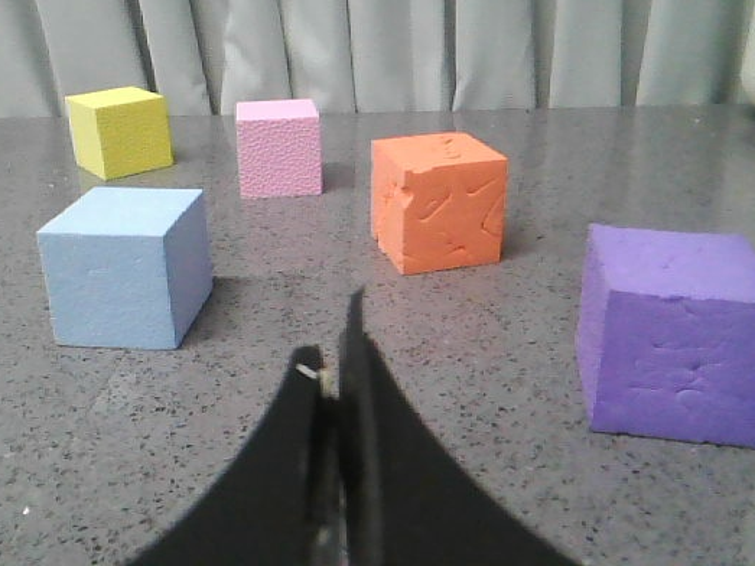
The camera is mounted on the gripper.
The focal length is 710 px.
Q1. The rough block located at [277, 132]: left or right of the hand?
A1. Hmm, left.

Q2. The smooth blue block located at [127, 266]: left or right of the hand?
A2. Hmm, left.

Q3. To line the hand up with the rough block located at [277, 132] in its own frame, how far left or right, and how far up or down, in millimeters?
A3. You'd move 38mm left and 59mm down.

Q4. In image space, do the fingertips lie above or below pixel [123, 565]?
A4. In the image, the fingertips are above pixel [123, 565].

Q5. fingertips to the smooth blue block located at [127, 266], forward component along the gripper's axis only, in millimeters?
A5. It's 191mm.

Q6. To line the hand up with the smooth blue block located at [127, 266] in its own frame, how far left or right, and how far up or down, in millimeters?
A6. It's 92mm left and 68mm down.

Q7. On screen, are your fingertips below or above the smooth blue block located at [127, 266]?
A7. The fingertips appear below the smooth blue block located at [127, 266] in the 2D image.

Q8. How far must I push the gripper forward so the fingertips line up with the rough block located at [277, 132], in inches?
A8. Still 15.5in.

